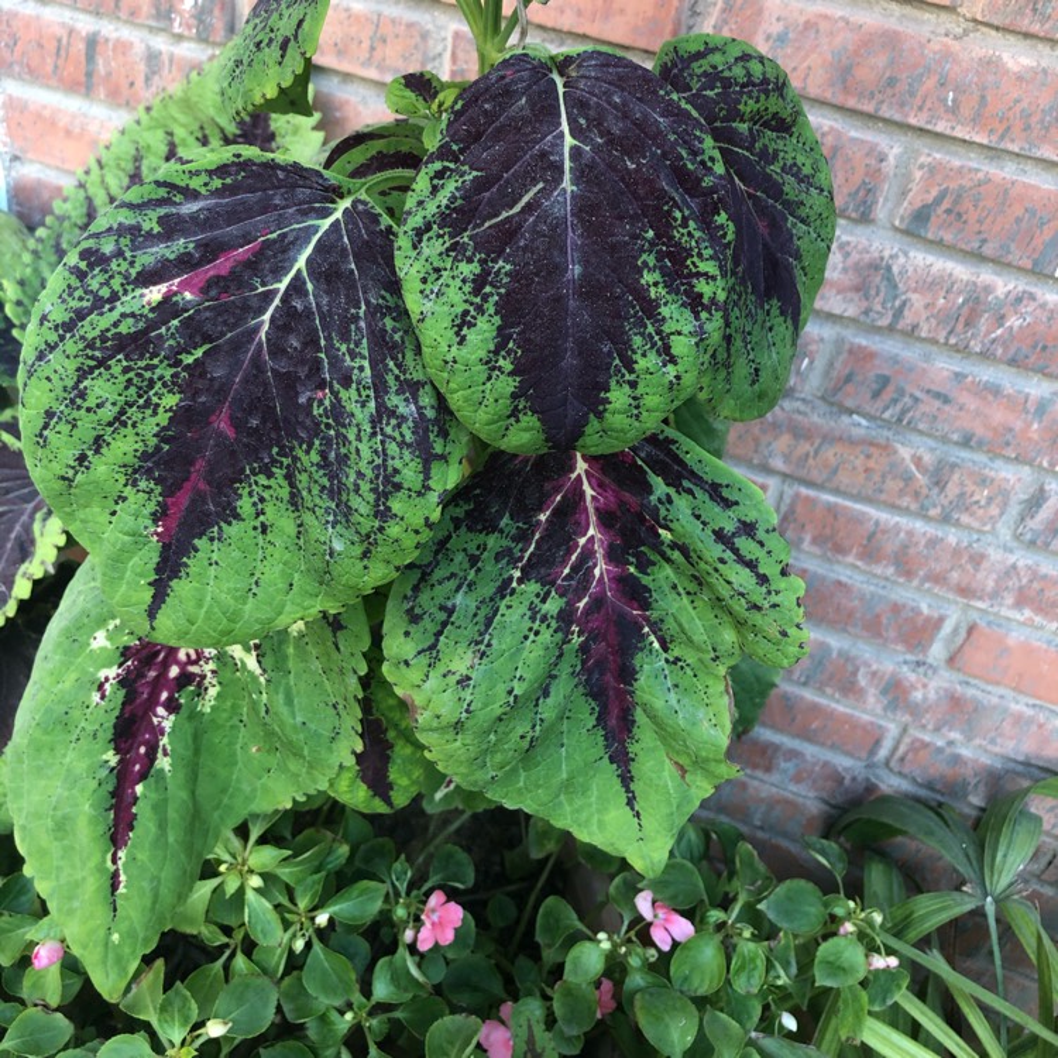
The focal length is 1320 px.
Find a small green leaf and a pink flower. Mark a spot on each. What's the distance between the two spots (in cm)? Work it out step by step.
Small green leaf: pixel (796, 906), depth: about 63.2 cm
Pink flower: pixel (663, 921), depth: about 62.0 cm
Offset in the image plane: about 6.5 cm
Depth offset = 63.2 - 62.0 = 1.2 cm
Distance = sqrt(offset in the image plane^2 + depth offset^2) = sqrt(6.5^2 + 1.2^2) = 6.6 cm
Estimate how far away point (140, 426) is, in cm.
43.9
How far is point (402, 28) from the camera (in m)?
0.619
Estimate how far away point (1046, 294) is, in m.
0.599
